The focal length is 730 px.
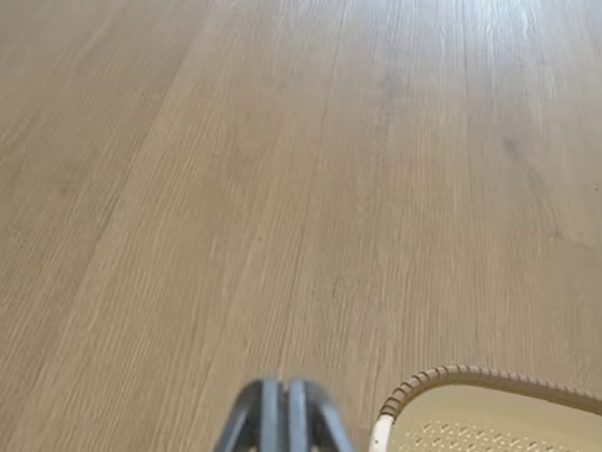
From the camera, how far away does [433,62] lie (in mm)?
1055

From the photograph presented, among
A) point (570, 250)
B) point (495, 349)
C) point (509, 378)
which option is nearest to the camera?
point (509, 378)

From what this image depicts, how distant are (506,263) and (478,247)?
0.035 metres

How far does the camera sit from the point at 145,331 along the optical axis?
2.061 ft

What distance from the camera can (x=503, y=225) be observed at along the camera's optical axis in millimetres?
830

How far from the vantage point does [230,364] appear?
620 mm

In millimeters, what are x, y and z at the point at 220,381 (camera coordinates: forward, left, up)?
(604, 69, -132)

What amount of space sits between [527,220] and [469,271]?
12.7 centimetres

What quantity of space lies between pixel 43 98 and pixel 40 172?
0.122 metres

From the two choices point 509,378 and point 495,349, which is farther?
point 495,349

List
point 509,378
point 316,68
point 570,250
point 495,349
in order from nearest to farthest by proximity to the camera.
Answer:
point 509,378 < point 495,349 < point 570,250 < point 316,68

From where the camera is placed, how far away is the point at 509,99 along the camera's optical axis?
1.027m

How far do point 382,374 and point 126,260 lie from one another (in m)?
0.262

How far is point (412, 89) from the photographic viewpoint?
99.3cm

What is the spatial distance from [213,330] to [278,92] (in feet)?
1.269

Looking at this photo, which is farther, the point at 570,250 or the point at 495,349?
the point at 570,250

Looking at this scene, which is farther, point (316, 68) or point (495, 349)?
point (316, 68)

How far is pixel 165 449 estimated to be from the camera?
0.550 metres

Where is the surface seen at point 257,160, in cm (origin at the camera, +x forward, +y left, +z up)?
(82.7, 5.0, 7.3)

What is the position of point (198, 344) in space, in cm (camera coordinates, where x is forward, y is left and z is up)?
(62.9, 9.1, -10.5)

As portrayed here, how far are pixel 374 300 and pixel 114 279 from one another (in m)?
0.248

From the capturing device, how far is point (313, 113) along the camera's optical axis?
2.984 ft

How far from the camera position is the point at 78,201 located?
2.383 feet
